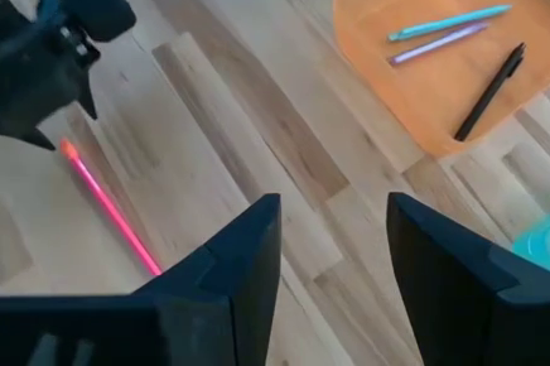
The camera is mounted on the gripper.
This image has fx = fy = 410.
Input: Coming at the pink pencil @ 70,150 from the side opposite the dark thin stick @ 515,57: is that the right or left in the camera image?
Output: left
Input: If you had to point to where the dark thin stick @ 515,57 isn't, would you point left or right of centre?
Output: left
